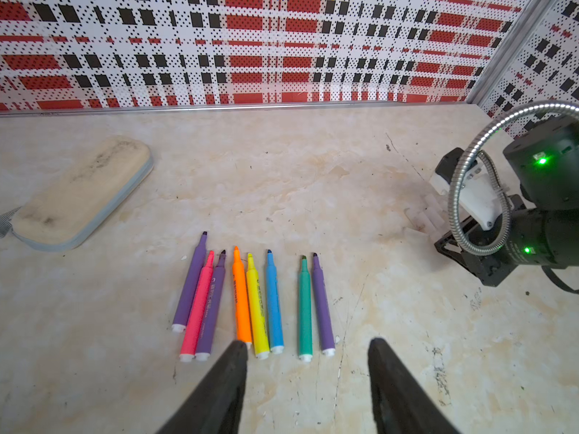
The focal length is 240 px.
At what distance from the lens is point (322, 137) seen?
0.513m

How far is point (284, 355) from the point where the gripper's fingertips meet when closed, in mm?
211

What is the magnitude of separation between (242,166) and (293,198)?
0.110 m

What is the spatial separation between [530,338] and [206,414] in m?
0.445

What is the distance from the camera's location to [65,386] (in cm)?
25.3

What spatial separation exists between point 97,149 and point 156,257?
0.576 ft

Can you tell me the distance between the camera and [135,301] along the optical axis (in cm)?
30.1

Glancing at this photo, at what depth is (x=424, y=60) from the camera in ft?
1.994

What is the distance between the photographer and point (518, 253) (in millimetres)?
238

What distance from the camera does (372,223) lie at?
399 millimetres

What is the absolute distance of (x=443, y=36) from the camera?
1.874 feet

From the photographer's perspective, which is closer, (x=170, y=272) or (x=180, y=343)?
(x=180, y=343)

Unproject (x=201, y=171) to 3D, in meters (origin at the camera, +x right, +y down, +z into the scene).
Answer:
(-0.148, -0.072, 0.426)

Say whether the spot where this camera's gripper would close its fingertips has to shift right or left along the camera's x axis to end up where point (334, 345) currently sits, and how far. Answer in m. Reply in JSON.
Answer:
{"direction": "right", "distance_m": 0.046}

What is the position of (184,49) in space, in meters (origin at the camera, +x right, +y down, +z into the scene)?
(-0.204, -0.307, 0.488)

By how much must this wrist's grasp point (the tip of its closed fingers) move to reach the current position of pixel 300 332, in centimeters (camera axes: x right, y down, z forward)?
(0.7, 7.8, 19.3)

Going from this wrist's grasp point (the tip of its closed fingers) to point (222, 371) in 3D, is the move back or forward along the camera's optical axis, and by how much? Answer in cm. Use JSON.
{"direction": "back", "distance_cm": 1.8}

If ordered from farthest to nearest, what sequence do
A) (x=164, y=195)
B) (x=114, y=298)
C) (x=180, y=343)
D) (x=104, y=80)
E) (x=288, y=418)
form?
(x=104, y=80) > (x=164, y=195) > (x=114, y=298) > (x=180, y=343) > (x=288, y=418)

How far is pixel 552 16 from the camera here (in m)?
0.524

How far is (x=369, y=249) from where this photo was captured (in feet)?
1.216

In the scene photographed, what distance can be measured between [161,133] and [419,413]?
0.525 meters

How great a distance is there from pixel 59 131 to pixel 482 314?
0.728 meters

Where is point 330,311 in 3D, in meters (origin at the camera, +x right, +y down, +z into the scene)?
(0.055, 0.114, 0.314)

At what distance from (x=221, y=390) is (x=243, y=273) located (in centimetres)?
25.3

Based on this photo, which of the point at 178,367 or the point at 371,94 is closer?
the point at 178,367

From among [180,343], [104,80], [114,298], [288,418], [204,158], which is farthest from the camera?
[104,80]

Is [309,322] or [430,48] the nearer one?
[309,322]
